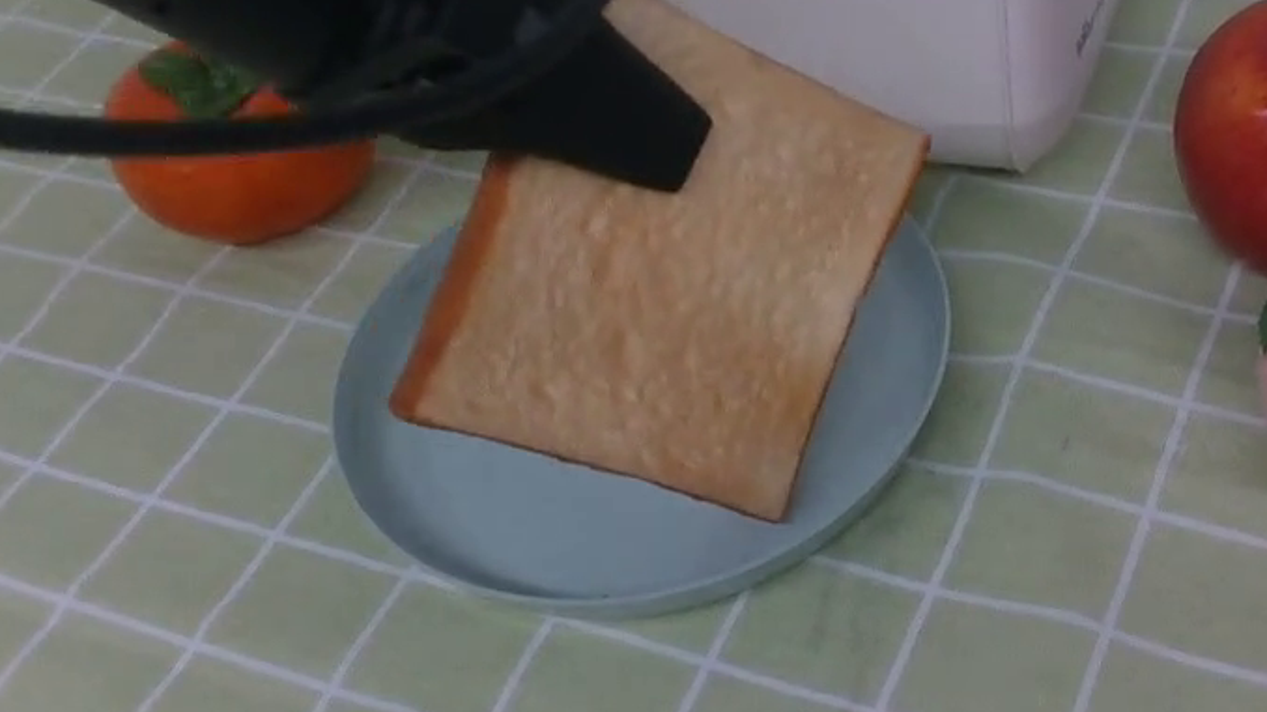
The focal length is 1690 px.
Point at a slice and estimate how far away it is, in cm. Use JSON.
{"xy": [640, 311], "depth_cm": 43.2}
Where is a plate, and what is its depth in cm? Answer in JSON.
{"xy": [565, 539], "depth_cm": 48.8}
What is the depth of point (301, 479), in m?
0.53
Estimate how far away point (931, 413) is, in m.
0.50
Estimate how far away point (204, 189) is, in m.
0.57
